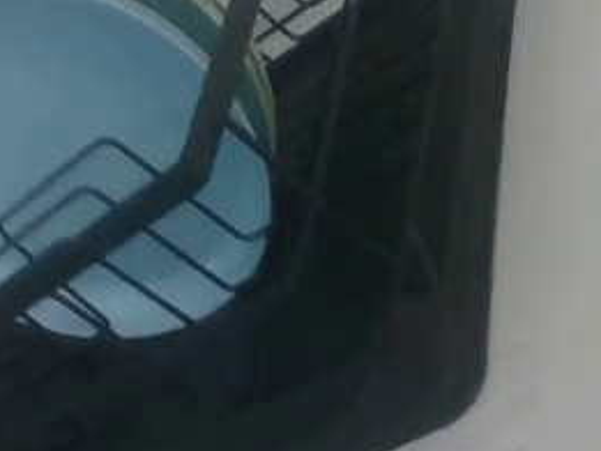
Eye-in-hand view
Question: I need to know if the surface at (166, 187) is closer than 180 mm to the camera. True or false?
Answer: False

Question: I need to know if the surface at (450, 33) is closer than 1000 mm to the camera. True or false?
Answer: True

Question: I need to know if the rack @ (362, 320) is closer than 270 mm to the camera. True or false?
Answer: False

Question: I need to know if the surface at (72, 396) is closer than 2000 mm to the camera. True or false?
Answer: True

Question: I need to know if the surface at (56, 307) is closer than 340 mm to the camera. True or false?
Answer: False

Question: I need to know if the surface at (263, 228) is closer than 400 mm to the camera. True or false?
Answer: False

